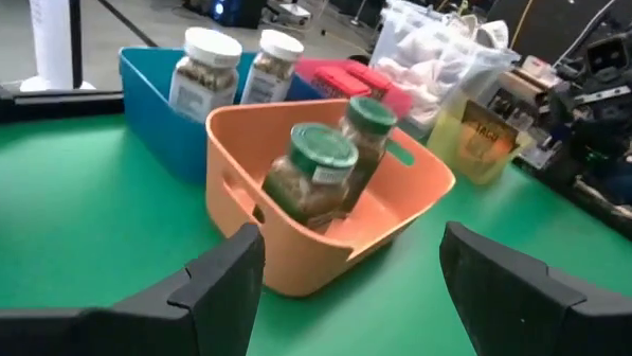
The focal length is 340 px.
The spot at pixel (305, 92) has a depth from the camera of 16.1 inches.
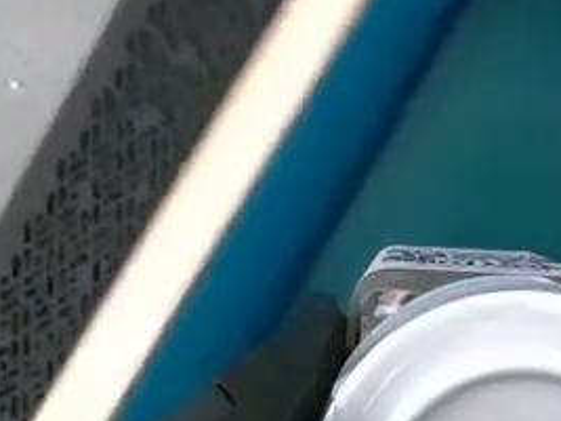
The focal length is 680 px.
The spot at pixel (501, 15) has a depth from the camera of 8.1 inches.
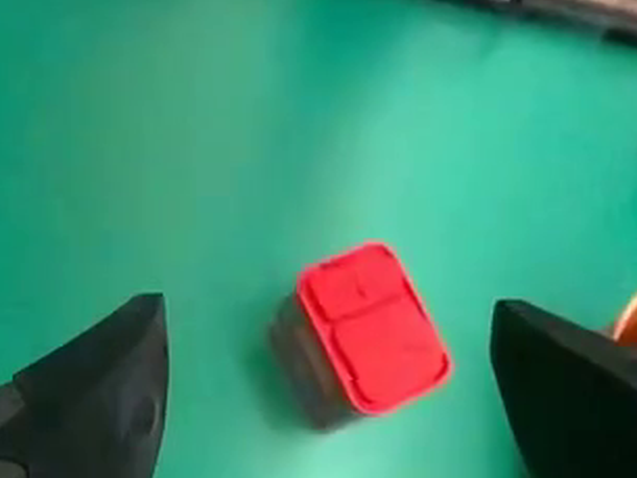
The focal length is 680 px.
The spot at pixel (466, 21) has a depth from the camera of 19.2 inches.
